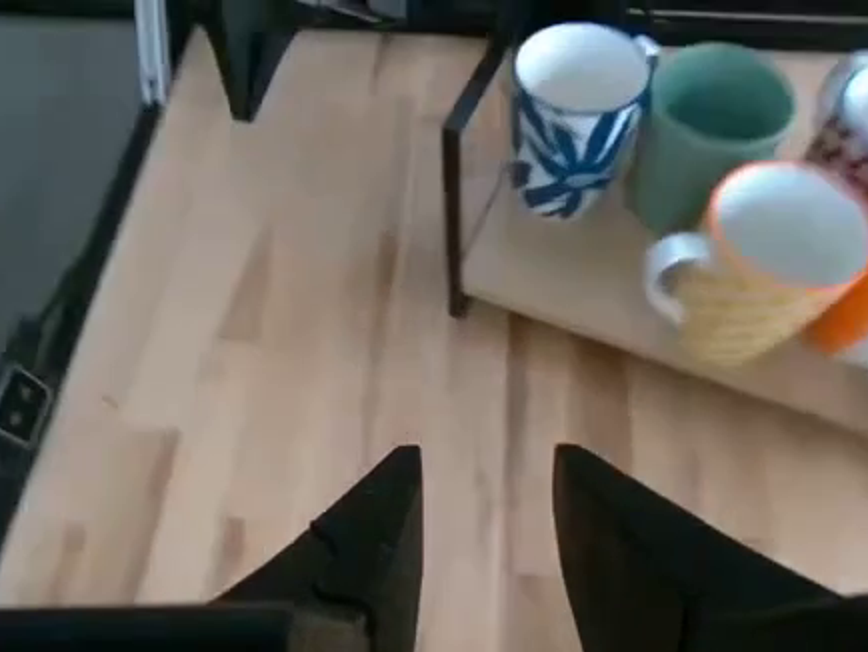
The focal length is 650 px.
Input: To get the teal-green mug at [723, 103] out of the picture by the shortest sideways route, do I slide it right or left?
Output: right
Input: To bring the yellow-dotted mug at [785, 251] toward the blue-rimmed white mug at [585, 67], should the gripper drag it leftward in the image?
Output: yes
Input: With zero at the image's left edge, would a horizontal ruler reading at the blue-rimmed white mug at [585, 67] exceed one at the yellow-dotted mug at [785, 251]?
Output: no
